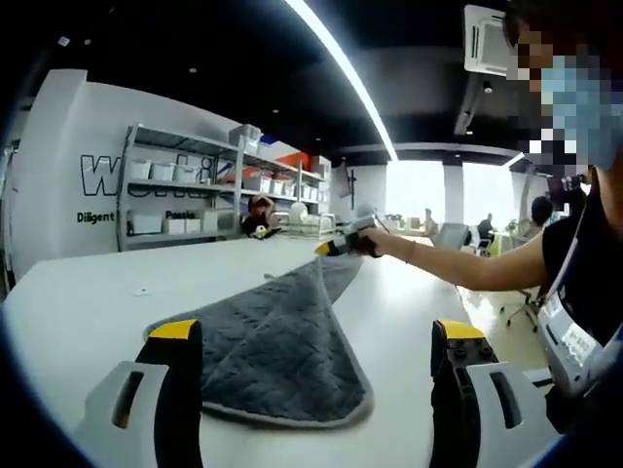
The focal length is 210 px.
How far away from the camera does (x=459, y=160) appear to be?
479.6 cm

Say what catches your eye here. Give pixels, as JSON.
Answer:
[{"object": "white counter", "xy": [89, 292]}]

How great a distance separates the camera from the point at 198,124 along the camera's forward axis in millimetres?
2490

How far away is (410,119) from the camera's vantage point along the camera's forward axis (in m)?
3.598

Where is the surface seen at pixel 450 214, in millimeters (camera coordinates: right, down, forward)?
(4051, -566, 5231)

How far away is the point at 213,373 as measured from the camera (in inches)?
6.05

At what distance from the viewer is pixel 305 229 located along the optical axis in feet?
4.670

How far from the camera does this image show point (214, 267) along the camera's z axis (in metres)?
0.582

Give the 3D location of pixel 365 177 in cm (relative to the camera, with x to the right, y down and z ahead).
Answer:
(164.5, -179.9, 647.3)

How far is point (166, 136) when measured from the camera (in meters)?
1.685

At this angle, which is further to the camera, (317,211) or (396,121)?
(317,211)

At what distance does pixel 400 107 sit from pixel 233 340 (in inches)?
169.65

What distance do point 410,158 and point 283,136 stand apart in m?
3.930

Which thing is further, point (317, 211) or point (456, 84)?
point (317, 211)

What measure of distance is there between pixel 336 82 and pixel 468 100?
7.741 feet

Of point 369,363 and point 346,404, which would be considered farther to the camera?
point 369,363

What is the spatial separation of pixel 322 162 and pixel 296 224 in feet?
14.988

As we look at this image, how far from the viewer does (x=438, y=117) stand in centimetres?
319.3
